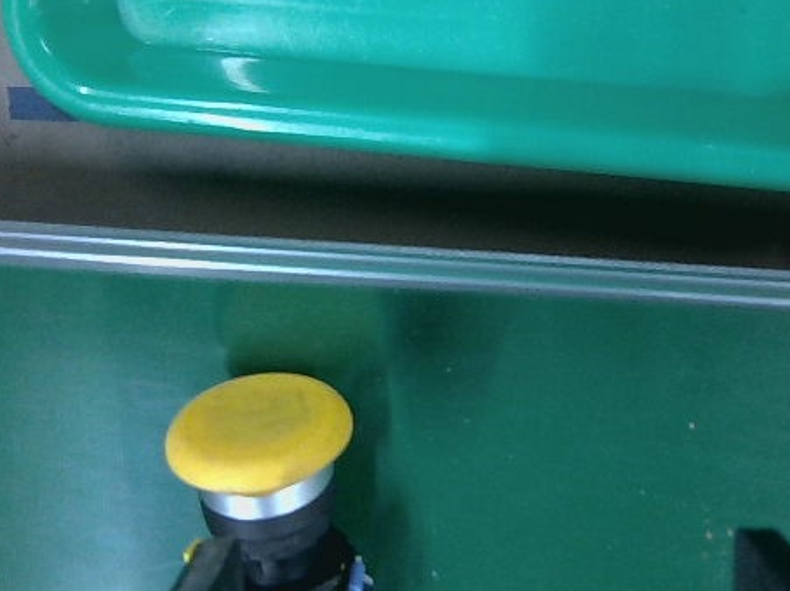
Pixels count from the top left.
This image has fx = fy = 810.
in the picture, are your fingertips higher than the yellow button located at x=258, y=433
No.
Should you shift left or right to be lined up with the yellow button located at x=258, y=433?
Should be left.
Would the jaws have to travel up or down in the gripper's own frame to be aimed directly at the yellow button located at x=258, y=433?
It's up.
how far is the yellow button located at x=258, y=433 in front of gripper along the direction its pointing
12 mm ahead.
